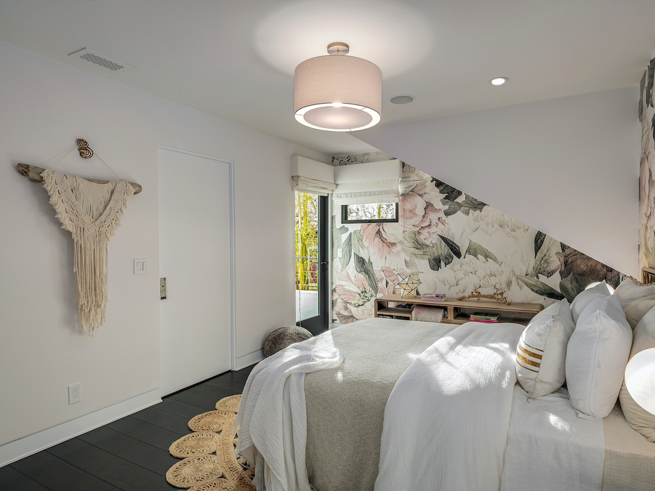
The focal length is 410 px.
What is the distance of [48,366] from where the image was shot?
8.56 feet

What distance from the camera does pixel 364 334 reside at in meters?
2.84

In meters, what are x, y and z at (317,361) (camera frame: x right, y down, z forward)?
(-0.05, 0.60, 2.11)

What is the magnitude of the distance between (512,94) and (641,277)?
165cm

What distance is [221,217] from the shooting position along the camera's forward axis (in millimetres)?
3884

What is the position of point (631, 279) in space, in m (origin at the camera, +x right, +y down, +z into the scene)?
(2.11, 0.24, 2.74)

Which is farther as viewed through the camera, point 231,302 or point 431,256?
point 431,256

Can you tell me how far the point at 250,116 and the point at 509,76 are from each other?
2198mm

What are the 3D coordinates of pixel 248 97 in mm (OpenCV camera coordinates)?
(-622, -1169, 3229)

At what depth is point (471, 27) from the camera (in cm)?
216

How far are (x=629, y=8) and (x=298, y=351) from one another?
251 centimetres

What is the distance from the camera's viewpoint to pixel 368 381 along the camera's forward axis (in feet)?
6.37

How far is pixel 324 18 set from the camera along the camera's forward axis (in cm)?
209

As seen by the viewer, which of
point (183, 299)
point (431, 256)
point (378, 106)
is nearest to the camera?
point (378, 106)

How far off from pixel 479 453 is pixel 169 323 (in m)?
2.71

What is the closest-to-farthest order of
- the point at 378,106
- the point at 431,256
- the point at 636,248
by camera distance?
1. the point at 378,106
2. the point at 636,248
3. the point at 431,256

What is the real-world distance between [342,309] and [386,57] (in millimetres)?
3545

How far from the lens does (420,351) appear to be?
2.40 meters

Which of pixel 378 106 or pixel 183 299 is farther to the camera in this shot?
pixel 183 299

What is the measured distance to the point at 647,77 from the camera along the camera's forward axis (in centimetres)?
263

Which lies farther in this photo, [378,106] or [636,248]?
[636,248]

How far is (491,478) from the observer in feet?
4.84

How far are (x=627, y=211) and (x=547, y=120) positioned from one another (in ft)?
3.07
